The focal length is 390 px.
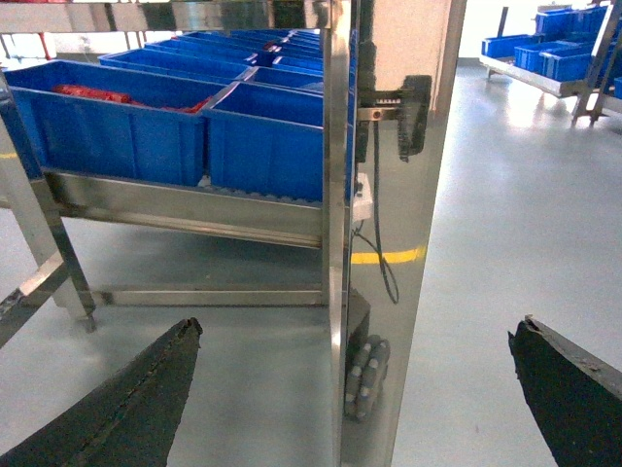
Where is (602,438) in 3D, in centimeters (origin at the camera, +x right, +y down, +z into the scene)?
(5.2, 3.6, 7.1)

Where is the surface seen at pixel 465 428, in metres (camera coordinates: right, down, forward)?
(0.264, 0.332, 0.690)

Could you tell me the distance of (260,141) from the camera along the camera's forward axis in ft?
2.708

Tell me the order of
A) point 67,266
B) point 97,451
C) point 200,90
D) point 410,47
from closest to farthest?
point 97,451 < point 410,47 < point 67,266 < point 200,90

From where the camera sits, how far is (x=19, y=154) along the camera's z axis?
2.231 feet

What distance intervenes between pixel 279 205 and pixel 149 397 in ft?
2.545

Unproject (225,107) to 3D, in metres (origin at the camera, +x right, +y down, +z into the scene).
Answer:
(-0.216, -0.319, 0.916)

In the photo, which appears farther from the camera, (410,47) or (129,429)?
(410,47)

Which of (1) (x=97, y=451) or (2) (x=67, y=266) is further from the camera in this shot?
(2) (x=67, y=266)

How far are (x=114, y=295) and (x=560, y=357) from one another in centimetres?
100.8

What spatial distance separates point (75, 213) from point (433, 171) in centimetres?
90.5

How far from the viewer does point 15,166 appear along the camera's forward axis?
686mm

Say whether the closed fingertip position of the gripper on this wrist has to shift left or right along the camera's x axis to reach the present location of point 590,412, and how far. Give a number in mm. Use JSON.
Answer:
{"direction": "right", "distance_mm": 42}

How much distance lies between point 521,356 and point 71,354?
96.4cm

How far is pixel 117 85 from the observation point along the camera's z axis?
1.075 metres

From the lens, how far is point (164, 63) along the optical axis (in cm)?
141.0

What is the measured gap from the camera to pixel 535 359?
0.088 meters

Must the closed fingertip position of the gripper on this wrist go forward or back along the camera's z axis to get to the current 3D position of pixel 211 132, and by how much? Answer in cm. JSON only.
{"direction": "forward", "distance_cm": 71.3}

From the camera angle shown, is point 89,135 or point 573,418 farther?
point 89,135

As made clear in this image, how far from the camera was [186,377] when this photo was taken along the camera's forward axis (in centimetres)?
9.6

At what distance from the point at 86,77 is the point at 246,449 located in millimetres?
1043

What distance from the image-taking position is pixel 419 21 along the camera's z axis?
0.479 feet

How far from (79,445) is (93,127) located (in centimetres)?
89.8

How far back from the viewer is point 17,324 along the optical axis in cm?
67.0

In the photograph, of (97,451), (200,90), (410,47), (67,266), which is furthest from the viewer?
(200,90)

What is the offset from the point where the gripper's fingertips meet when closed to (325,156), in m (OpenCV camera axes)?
(0.005, -0.181, 0.611)

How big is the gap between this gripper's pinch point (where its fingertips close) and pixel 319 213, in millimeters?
764
